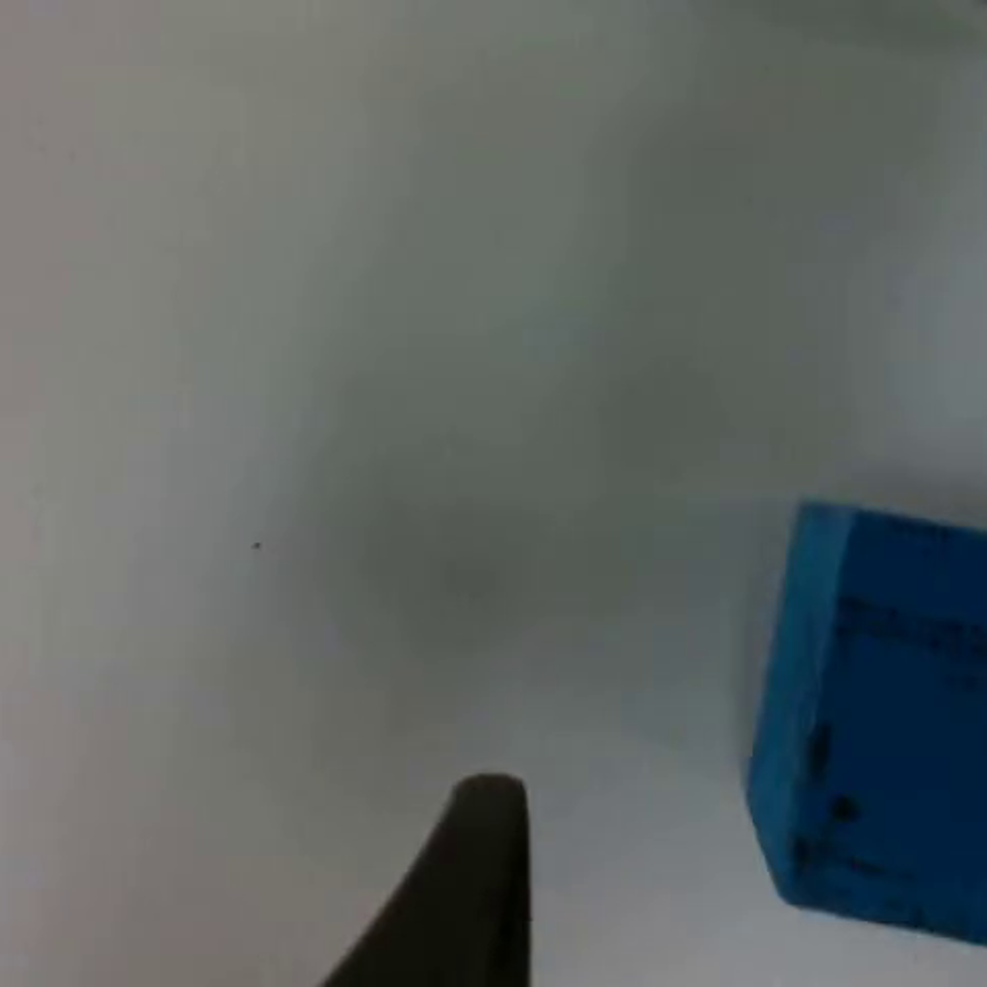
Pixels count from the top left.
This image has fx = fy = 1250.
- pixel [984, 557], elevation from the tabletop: 2.1in.
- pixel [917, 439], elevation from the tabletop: 0.0in.
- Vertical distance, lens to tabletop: 8.0in.
